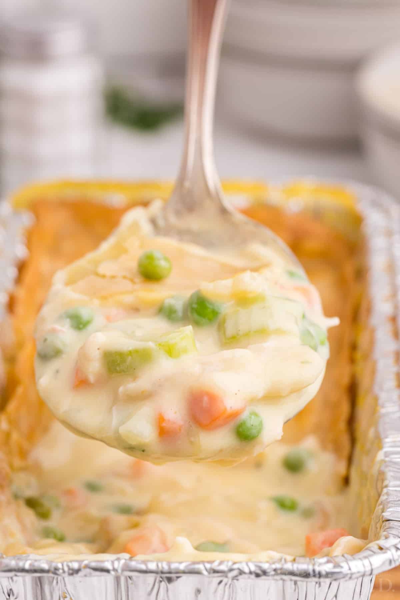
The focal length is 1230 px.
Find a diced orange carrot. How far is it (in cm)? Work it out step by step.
Location: (210, 410)
Opposite edges: (189, 401), (235, 418)
Span in the image = sqrt((235 - 189)**2 + (418 - 401)**2) = 49 px
Actual span ~ 1.1 cm
Depth = focal length * actual span / span in the image = 1230 * 1.1 / 49 = 27.6 cm
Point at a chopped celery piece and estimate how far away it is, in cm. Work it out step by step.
Location: (261, 318)
Opposite edges: (220, 327), (301, 310)
Span in the image = sqrt((301 - 220)**2 + (327 - 310)**2) = 83 px
Actual span ~ 2.1 cm
Depth = focal length * actual span / span in the image = 1230 * 2.1 / 83 = 31.1 cm
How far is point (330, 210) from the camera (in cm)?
44.3
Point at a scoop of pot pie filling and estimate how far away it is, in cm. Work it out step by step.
Location: (179, 346)
Opposite edges: (38, 336), (328, 353)
Span in the image = sqrt((328 - 38)**2 + (353 - 336)**2) = 290 px
Actual span ~ 7.2 cm
Depth = focal length * actual span / span in the image = 1230 * 7.2 / 290 = 30.5 cm
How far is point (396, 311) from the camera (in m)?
0.37
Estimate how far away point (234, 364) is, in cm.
29.2
